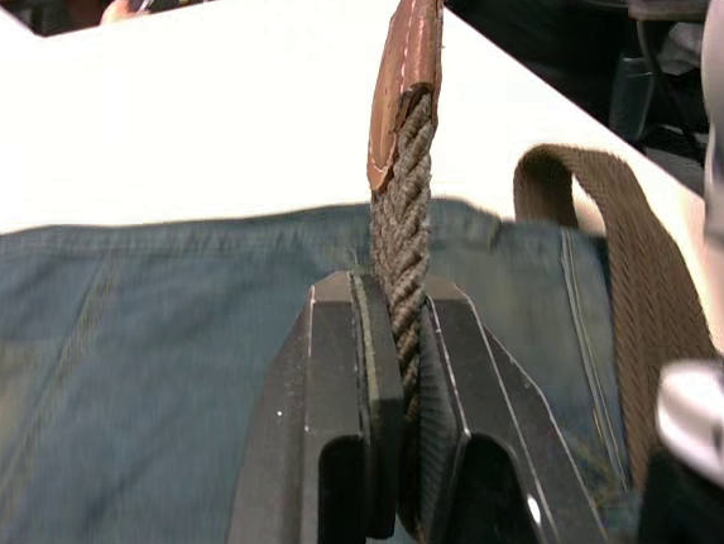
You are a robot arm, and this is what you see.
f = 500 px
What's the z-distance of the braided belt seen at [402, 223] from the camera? 7.7 centimeters
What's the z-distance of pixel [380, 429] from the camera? 6.1 centimeters
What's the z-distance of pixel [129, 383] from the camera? 21.8 centimeters
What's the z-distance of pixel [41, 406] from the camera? 21.3 centimeters
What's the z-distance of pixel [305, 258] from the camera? 26.0 centimeters
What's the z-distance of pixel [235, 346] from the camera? 23.0 centimeters
